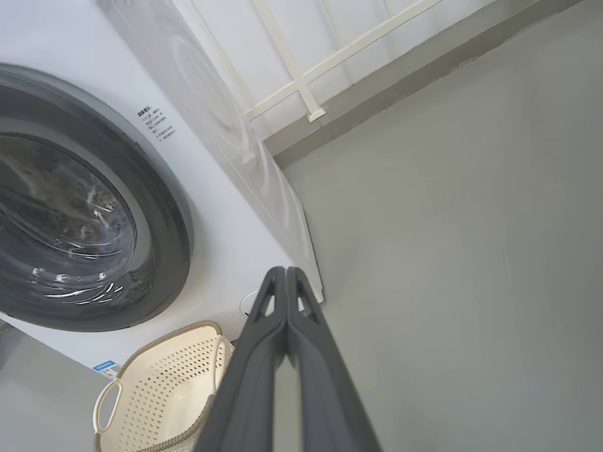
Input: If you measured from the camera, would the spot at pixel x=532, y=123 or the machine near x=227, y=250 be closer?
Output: The machine near x=227, y=250
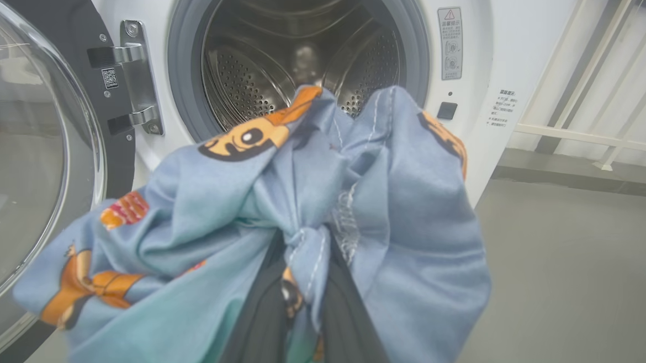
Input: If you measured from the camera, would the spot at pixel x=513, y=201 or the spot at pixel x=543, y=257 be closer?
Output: The spot at pixel x=543, y=257
